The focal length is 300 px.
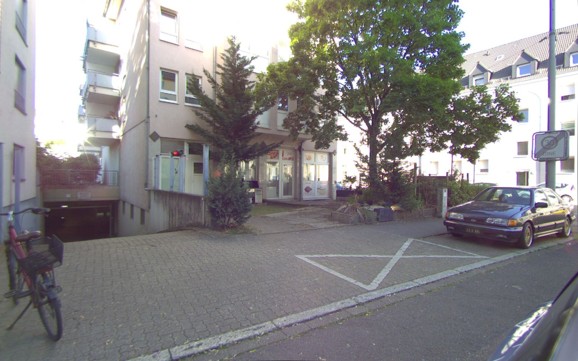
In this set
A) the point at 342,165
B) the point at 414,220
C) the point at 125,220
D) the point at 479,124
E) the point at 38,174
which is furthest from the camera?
the point at 342,165

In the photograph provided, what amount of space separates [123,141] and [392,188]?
54.0 feet

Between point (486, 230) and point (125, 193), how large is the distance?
18140mm

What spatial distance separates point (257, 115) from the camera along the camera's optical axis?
15726 millimetres

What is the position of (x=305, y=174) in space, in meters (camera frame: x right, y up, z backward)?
(1.49, 0.20, -22.26)

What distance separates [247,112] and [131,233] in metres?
9.23

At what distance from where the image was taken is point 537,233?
7.16m

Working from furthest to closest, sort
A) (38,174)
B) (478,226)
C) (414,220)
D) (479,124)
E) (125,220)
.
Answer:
(125,220) > (38,174) > (479,124) > (414,220) > (478,226)

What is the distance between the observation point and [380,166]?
11113mm

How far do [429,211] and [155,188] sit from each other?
1111 cm

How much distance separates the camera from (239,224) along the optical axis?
799cm

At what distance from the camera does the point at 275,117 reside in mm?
16197

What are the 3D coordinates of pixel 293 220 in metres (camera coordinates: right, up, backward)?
(0.26, -1.34, -9.50)

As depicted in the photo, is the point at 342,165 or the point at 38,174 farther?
the point at 342,165

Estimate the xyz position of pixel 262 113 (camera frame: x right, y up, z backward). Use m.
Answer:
(-1.18, 3.24, -15.92)

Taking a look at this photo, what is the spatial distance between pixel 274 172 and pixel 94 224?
17570mm

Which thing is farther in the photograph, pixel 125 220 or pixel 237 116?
pixel 125 220

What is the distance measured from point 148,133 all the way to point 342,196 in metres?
11.7

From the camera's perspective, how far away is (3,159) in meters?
8.60

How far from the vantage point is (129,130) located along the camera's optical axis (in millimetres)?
17129

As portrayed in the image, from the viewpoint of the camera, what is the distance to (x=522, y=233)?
21.9 feet

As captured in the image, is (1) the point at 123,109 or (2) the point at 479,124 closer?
(2) the point at 479,124

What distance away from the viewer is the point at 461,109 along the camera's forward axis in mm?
11922
